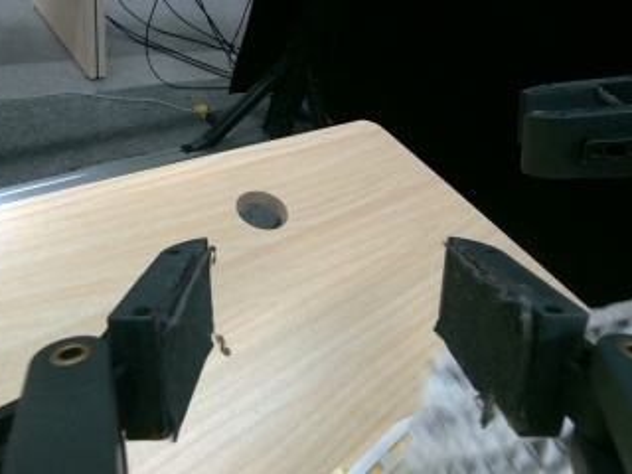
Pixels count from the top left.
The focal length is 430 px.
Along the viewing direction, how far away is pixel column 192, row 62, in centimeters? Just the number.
166.3
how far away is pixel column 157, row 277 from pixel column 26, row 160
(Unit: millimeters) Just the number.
1272
